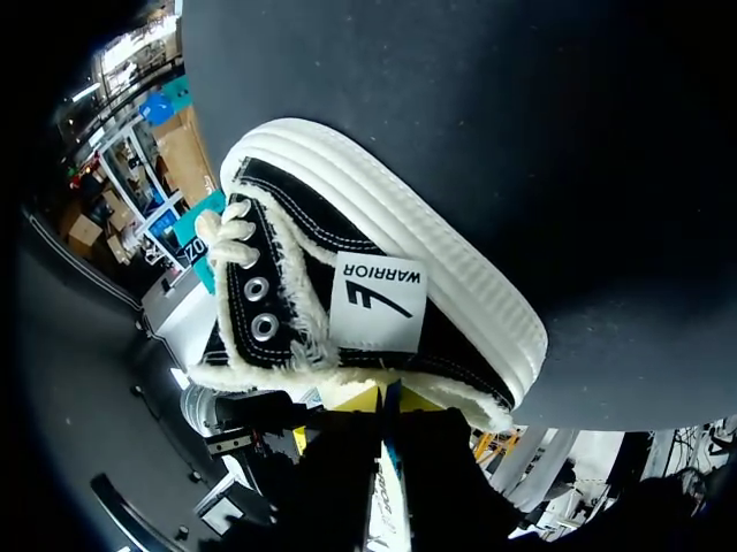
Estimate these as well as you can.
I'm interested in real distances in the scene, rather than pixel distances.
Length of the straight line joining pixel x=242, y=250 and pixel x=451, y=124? 10 centimetres
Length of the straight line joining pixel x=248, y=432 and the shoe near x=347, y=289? 15 centimetres
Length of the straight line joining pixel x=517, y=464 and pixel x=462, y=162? 174 centimetres
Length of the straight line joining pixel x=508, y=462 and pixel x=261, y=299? 176 centimetres
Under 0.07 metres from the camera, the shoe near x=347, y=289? no
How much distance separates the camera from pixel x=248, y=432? 14 centimetres
